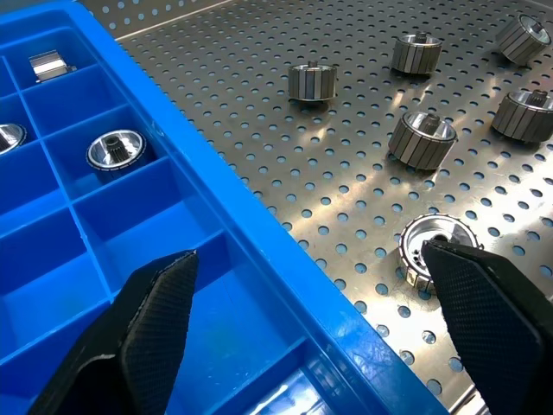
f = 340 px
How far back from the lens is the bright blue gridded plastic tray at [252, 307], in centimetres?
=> 18.3cm
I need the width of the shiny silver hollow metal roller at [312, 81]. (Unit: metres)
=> 0.040m
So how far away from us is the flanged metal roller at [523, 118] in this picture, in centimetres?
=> 24.7cm
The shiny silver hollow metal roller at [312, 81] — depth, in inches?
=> 11.1in
